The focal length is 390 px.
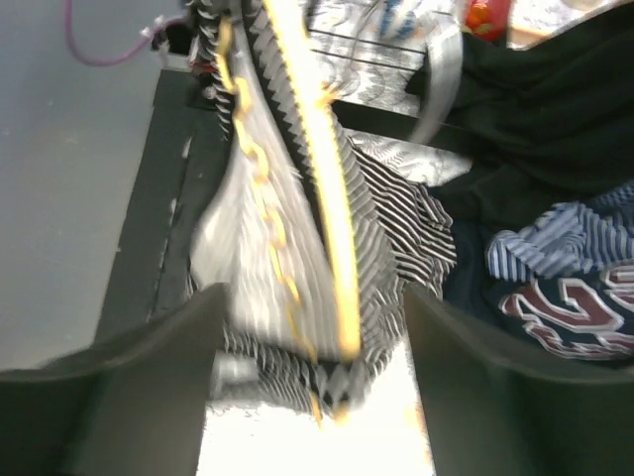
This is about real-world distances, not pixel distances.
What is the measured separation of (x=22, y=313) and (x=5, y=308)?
19mm

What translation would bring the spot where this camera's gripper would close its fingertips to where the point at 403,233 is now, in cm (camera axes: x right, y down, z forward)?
(10.6, -3.0, 32.2)

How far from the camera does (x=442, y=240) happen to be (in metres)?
0.475

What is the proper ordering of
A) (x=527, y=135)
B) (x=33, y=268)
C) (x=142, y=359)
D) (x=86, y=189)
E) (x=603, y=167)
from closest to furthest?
1. (x=142, y=359)
2. (x=603, y=167)
3. (x=527, y=135)
4. (x=33, y=268)
5. (x=86, y=189)

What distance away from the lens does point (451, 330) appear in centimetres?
9.7

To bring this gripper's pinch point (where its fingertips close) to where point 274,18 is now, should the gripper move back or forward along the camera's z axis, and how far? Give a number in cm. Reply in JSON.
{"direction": "forward", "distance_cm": 3.7}

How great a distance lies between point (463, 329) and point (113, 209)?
486mm

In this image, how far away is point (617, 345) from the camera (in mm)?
338

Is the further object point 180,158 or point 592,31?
point 180,158

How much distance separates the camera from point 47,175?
0.485 metres

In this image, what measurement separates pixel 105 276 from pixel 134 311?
56 mm

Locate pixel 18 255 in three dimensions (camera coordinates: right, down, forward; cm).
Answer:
(-35.2, 1.5, 45.3)

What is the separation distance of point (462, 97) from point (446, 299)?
25.3cm

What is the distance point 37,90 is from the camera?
51.7 centimetres

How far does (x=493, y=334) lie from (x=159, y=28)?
0.635m

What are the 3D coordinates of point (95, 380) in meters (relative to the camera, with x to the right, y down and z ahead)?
(-0.037, 0.023, 0.064)

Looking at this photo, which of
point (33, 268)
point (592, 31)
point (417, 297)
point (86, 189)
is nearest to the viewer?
point (417, 297)

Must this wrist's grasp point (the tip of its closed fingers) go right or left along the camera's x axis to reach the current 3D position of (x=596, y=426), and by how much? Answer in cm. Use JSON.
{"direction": "right", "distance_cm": 3.9}

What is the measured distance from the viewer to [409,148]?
0.553m

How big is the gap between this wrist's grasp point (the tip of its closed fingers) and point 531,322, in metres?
0.335

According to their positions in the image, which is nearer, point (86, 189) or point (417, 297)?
point (417, 297)

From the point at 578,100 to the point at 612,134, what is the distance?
44 mm

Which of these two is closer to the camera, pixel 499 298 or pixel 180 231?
pixel 499 298

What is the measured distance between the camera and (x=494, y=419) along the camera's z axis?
0.074 m

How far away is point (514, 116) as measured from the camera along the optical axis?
0.435 m

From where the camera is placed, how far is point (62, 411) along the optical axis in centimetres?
5.6

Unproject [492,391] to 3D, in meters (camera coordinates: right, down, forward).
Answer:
(0.034, 0.029, 0.075)
